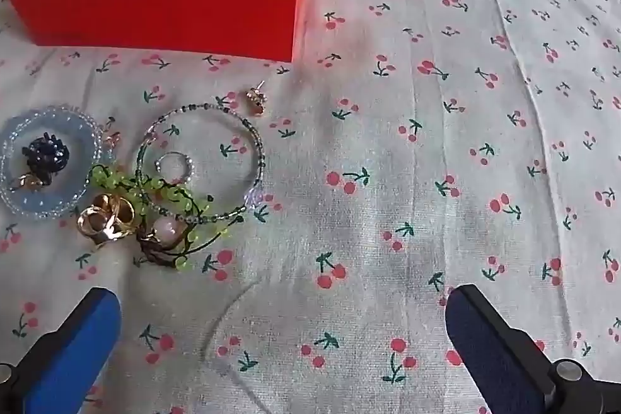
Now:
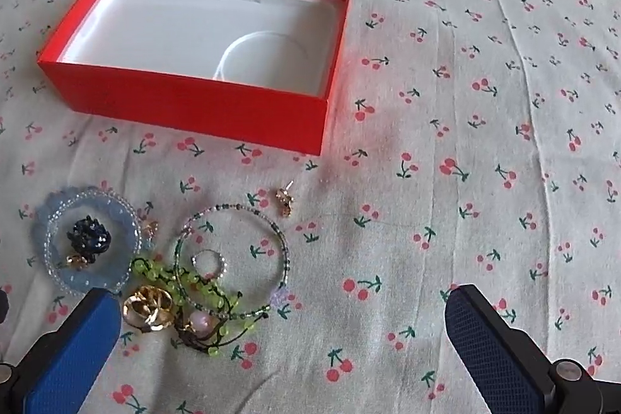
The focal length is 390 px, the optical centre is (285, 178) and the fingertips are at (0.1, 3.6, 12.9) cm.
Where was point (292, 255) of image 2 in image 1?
[267, 150]
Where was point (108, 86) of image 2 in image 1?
[73, 3]
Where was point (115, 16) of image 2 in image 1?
out of view
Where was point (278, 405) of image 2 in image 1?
[262, 318]
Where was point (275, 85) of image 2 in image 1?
out of view
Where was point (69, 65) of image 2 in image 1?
out of view
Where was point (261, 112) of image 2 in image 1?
[230, 9]
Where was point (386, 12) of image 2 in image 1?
out of view
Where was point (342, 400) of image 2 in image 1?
[339, 308]
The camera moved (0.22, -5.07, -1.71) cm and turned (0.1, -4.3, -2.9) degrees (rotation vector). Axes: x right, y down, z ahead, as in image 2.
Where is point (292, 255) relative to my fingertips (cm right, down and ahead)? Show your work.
Match in image 1: (267, 150)
Lens distortion: small
Without the rotation = (267, 150) rotated by (-0.1, 4.3, 2.9) degrees = (298, 151)
Disparity in y = 151 - 255 = -104 px
Pixels from centre = 151 - 178 = -27 px
Depth = (focal length * move down - pixels from centre * move ahead) / disparity = (390 * (-5.07) - (-27) * (-1.71)) / (-104) = (-1977.3 - 46.17) / (-104) = -2023.47 / (-104) = 19.5 cm
Right of the camera = (x - centre x) * depth / focal length = (292 - 285) * 19.5 / 390 = 0.3 cm
Down from the camera = (y - centre y) * depth / focal length = (255 - 178) * 19.5 / 390 = 3.9 cm
From the fingertips = (right, down, depth) - fingertips = (0.3, 3.9, 19.5) - (0.1, 3.6, 12.9) = (0.2, 0.3, 6.6) cm
Between the fingers? no
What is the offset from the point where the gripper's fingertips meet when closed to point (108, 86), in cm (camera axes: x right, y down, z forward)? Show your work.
Match in image 1: (73, 3)
Lens distortion: too large to triangulate
Estimated depth ≈ 20.3 cm
Right of the camera ≈ -10.2 cm
Down from the camera ≈ -5.3 cm
From the fingertips = (right, down, depth) - fingertips = (-10.2, -5.3, 20.3) - (0.1, 3.6, 12.9) = (-10.3, -8.9, 7.4) cm
Between the fingers? no
